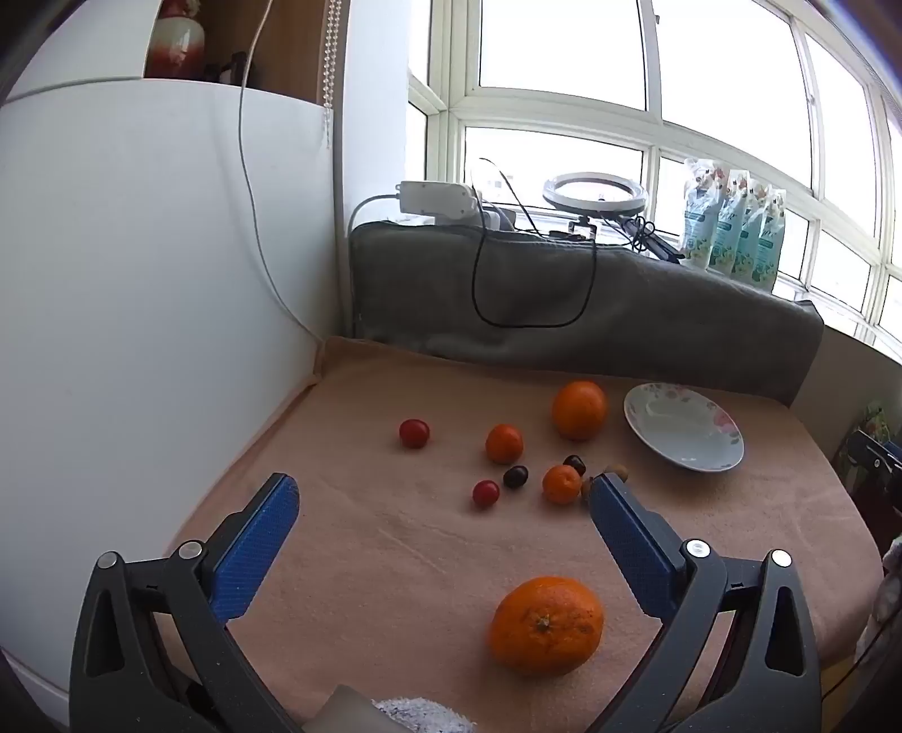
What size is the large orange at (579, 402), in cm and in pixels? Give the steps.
Real size ~ 6.7 cm
Opposite edges: (579, 380), (579, 440)
Apparent size = 440 - 380 = 60 px
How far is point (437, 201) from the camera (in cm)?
43.8
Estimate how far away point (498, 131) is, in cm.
98.0
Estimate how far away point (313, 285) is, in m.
0.433
